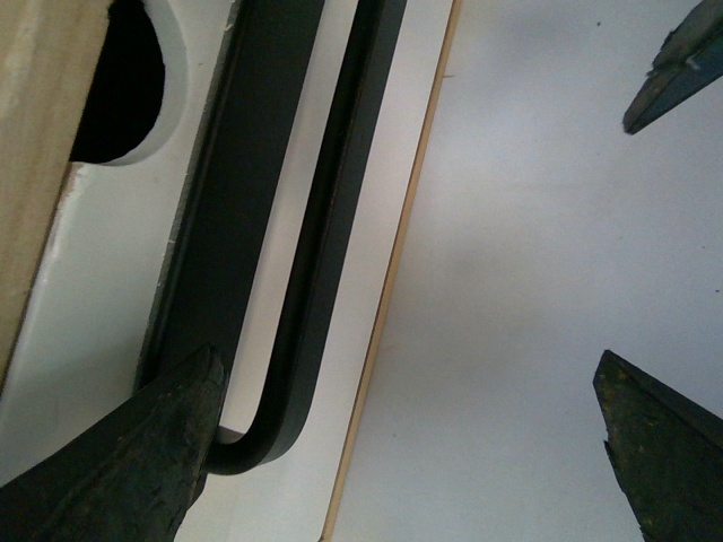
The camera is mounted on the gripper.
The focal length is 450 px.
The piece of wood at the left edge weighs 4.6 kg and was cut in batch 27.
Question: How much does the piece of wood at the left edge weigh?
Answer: 4.6 kg

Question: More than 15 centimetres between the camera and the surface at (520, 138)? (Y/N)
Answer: Y.

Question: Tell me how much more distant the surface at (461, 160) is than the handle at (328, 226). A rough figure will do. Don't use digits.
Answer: Seventeen centimetres.

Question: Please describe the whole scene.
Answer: The view is a close-up of flat panels, with a long bar that has a rounded corner running diagonally across them. A piece of wood and a round hole are at the upper left. Rough, pointed gripper fingers reach in from the edges.

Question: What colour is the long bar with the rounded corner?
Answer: The long bar is black.

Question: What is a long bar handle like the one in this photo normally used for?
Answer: Gripping and pulling

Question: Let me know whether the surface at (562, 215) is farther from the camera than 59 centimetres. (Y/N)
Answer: N.

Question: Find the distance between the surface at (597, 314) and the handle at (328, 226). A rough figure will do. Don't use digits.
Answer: Eighteen centimetres.

